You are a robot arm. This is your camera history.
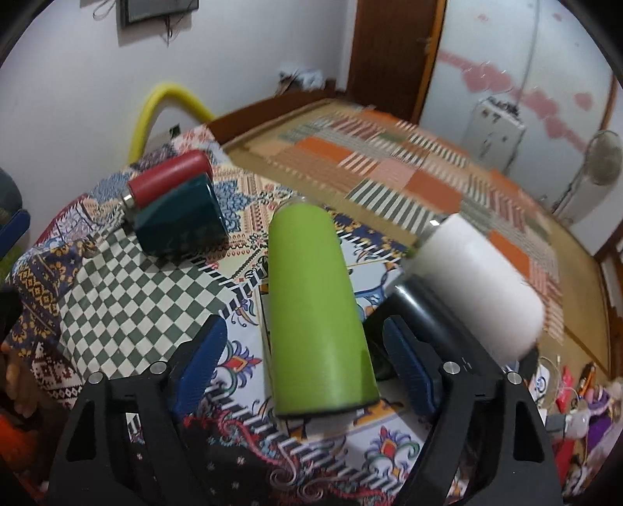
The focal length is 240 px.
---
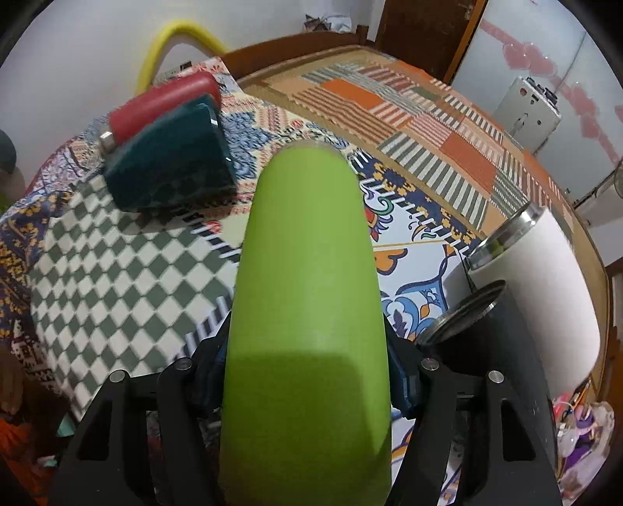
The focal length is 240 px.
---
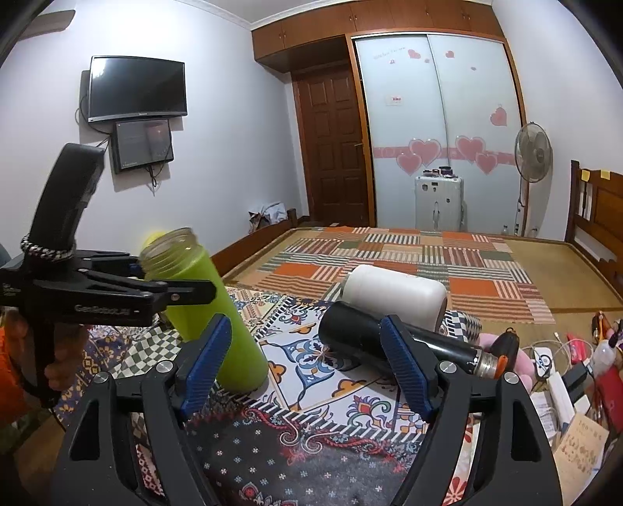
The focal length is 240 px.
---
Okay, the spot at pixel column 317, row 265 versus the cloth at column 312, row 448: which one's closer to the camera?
the cloth at column 312, row 448
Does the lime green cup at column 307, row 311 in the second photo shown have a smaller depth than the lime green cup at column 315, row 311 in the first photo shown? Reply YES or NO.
YES
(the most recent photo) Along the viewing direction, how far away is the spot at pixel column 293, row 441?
around 7.1 inches
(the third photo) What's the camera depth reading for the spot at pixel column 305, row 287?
around 33.7 inches
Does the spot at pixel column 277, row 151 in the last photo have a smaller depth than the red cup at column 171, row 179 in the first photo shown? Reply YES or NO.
NO
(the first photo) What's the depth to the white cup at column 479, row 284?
around 5.7 inches
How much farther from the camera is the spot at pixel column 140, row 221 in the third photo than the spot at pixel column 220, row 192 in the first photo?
33.7 inches
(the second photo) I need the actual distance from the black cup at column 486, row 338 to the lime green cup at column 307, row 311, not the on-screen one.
around 3.3 inches
